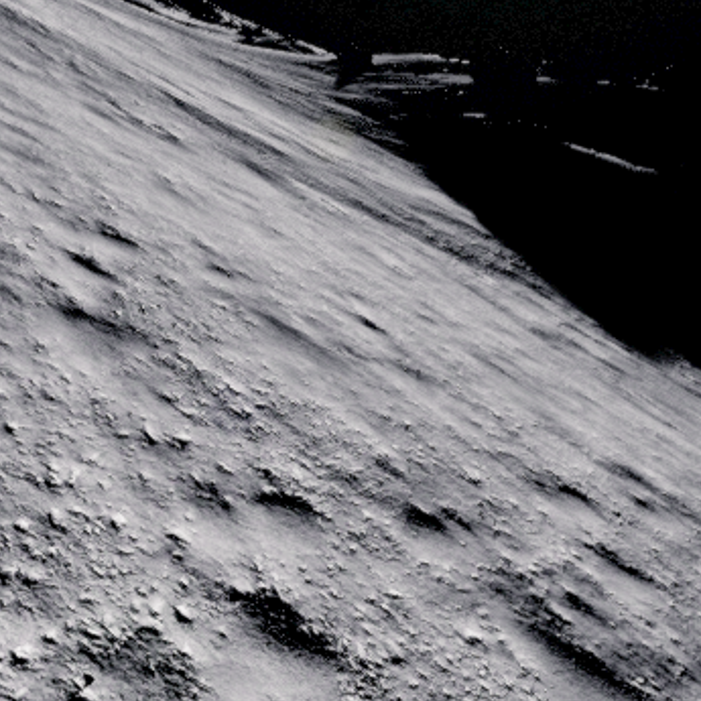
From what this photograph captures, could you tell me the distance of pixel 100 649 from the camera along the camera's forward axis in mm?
3133

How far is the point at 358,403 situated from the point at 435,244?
41.5 ft

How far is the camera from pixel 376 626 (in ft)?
14.0

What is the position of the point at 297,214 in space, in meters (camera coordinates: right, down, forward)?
(-1.14, -2.92, 13.35)

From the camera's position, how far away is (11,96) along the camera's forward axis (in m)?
10.3

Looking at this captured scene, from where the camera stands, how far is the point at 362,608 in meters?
4.34

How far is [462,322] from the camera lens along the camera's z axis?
12080mm

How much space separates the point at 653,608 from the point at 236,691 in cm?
443

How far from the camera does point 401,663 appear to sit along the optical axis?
13.6ft

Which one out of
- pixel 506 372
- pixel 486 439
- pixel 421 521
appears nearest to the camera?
pixel 421 521

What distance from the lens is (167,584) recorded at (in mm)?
3650

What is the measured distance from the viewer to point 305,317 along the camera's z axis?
8227mm

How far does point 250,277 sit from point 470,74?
56.8 metres

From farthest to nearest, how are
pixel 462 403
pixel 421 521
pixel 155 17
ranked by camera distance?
pixel 155 17, pixel 462 403, pixel 421 521

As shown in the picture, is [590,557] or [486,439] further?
[486,439]

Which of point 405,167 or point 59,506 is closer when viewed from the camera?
point 59,506

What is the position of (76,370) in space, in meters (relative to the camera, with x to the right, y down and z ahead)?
(-2.07, 0.13, 4.79)

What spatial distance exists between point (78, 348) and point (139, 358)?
0.53m

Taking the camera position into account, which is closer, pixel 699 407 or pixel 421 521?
pixel 421 521

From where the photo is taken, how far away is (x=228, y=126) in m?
19.9

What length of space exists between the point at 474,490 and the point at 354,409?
52.9 inches

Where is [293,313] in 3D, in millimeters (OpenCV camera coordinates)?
(-737, -503, 8134)

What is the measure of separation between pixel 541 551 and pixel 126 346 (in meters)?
4.04
